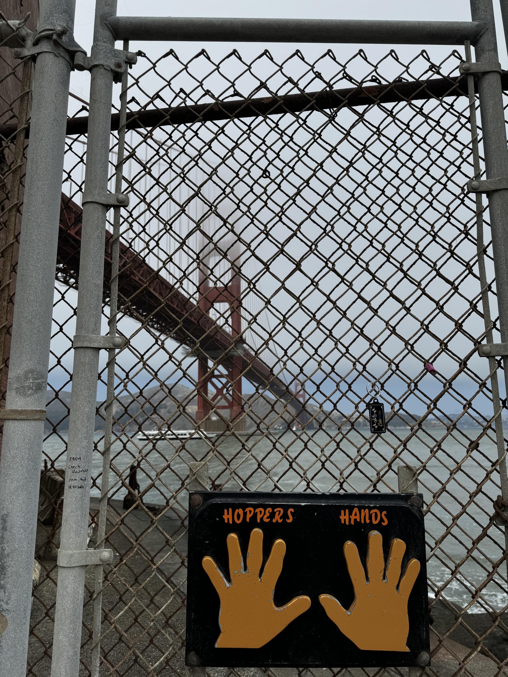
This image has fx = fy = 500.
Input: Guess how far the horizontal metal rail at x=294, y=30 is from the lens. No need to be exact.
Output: Looks like 1.16m.
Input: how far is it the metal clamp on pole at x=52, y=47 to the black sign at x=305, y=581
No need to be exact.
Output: Estimated: 1.24m.
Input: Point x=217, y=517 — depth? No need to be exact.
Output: Looks like 1.03m.
